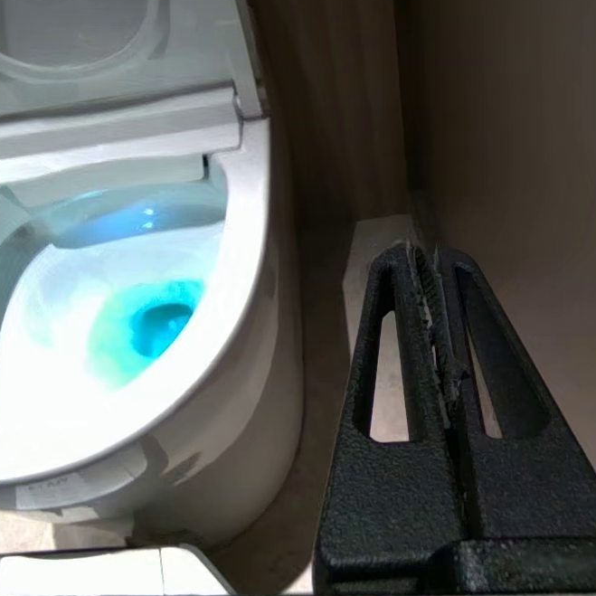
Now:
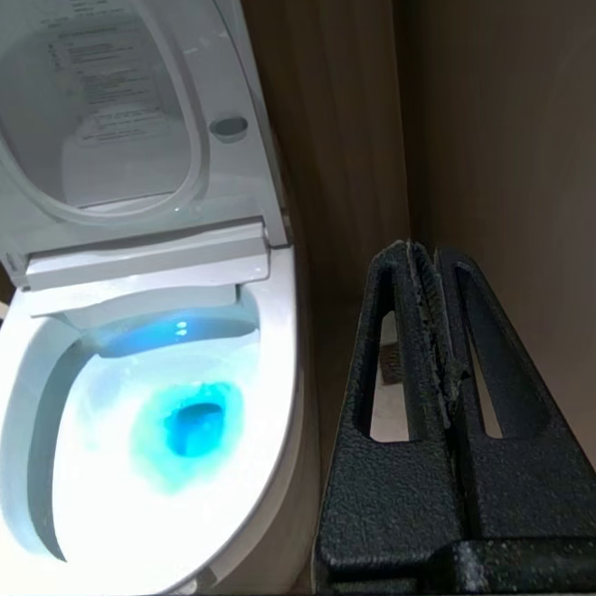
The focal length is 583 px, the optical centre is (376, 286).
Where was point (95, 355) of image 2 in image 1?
[49, 245]
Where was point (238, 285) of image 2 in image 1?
[205, 156]
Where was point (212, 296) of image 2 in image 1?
[176, 170]
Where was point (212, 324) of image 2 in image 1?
[182, 211]
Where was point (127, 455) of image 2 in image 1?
[83, 353]
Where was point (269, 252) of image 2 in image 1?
[241, 123]
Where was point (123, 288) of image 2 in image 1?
[75, 160]
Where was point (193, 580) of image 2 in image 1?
[135, 447]
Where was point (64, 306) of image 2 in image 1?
[8, 177]
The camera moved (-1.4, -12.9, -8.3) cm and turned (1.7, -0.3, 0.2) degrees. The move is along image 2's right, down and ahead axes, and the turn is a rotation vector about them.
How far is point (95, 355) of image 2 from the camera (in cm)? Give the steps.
Same point in image 1: (49, 245)
Lens distortion: small
Corrected for the turn = (49, 245) rotated by (-1.7, 0.3, -0.2) degrees = (53, 264)
Parallax in y = 264 - 355 = -91 px
Pixels from centre = 264 - 286 = -22 px
Depth = (focal length · move down - pixels from centre · move ahead) / parallax = (583 · (-12.9) - (-22) · (-8.3)) / (-91) = (-7520.7 - 182.6) / (-91) = -7703.3 / (-91) = 84.7 cm
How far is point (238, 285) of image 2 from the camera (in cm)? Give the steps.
Same point in image 1: (205, 156)
Lens distortion: small
Corrected for the turn = (205, 156) rotated by (-1.7, 0.3, -0.2) degrees = (209, 175)
Parallax in y = 175 - 285 = -110 px
Pixels from centre = 175 - 286 = -111 px
Depth = (focal length · move down - pixels from centre · move ahead) / parallax = (583 · (-12.9) - (-111) · (-8.3)) / (-110) = (-7520.7 - 921.3) / (-110) = -8442 / (-110) = 76.7 cm
